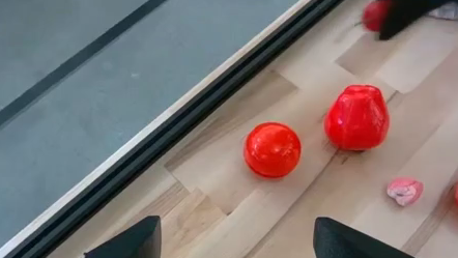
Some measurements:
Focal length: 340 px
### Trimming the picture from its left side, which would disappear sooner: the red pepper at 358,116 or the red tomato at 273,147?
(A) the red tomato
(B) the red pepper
(A)

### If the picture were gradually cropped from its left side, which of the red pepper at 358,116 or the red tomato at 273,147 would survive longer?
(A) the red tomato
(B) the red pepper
(B)

